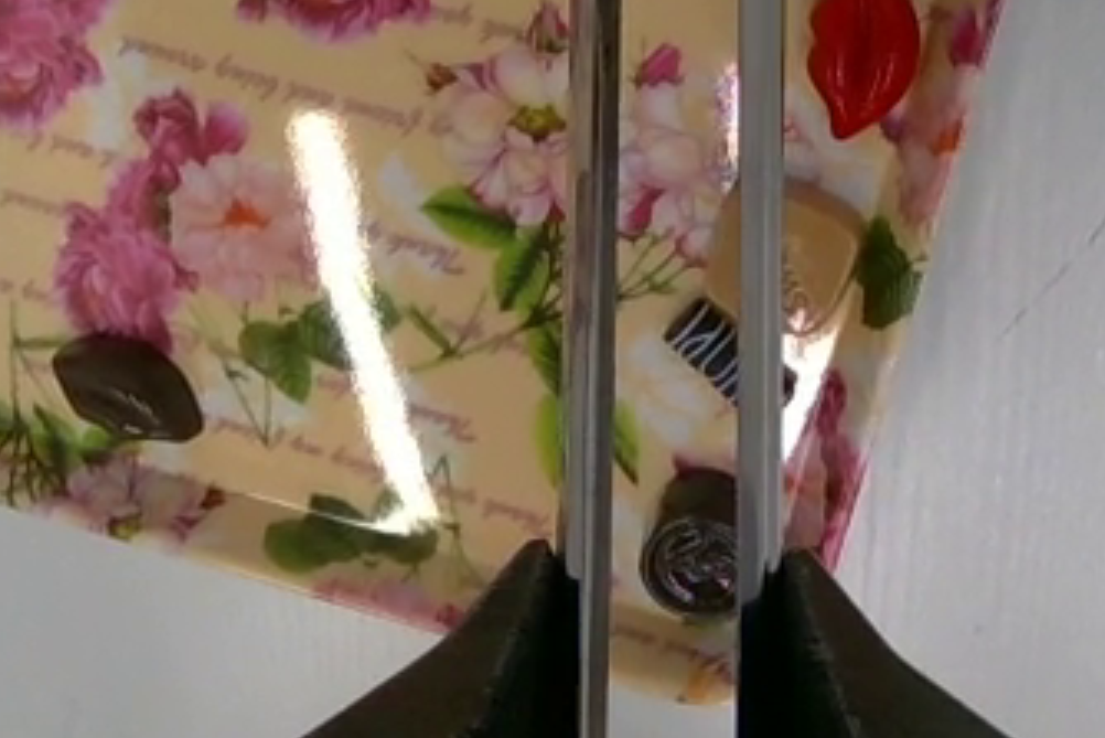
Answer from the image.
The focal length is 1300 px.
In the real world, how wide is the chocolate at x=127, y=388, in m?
Around 0.027 m across.
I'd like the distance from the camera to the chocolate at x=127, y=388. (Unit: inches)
The chocolate at x=127, y=388 sits about 10.5 in away.
